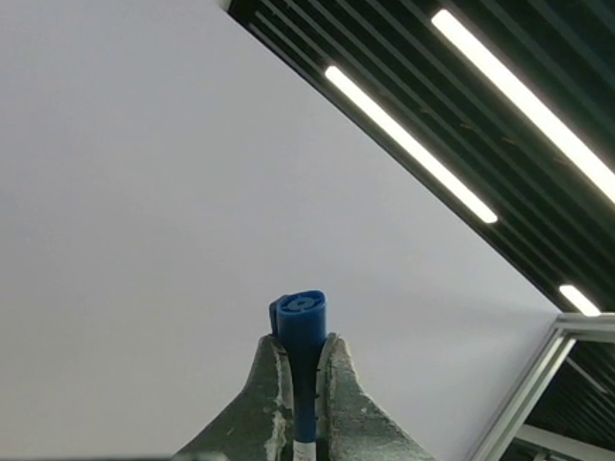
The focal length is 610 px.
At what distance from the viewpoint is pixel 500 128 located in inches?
104.32

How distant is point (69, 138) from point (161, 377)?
32.8 centimetres

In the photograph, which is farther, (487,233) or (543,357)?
(487,233)

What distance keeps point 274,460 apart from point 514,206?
10.096 feet

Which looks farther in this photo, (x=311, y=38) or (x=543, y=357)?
(x=311, y=38)

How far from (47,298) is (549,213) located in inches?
100.37

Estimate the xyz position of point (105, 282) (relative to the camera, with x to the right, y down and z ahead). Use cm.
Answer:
(-25.9, 6.7, 77.7)

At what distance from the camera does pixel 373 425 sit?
87 mm

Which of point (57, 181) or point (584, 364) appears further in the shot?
point (584, 364)

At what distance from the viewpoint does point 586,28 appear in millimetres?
1979

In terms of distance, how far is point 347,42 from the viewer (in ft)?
9.430

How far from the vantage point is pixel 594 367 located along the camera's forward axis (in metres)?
3.883

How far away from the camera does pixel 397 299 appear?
88.4 cm

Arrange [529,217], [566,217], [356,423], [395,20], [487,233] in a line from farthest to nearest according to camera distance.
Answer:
[487,233], [529,217], [566,217], [395,20], [356,423]

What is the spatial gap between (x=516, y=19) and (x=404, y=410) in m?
1.695

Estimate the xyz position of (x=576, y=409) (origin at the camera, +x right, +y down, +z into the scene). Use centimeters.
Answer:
(195.3, 130.1, 432.9)

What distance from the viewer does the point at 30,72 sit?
30.91 inches

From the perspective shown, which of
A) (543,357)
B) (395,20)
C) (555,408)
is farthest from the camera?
(555,408)

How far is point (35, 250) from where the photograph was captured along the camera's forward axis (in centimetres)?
75.9

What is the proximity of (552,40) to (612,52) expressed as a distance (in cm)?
22.5

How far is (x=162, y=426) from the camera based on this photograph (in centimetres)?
77.1

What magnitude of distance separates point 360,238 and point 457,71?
1.871 metres

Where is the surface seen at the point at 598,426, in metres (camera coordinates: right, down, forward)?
(2.095, 1.409, 4.271)
